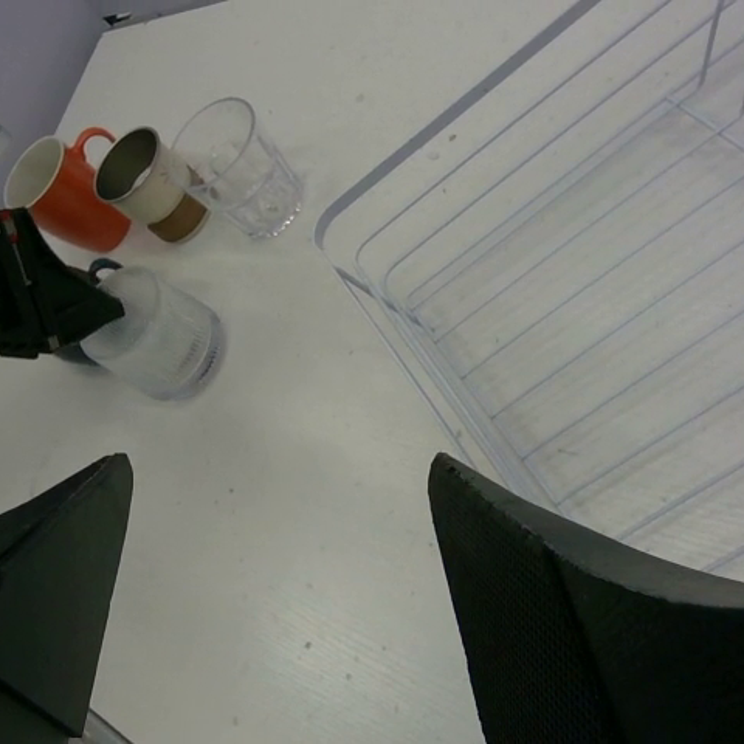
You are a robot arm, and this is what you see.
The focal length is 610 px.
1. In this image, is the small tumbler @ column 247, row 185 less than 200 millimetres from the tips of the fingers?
no
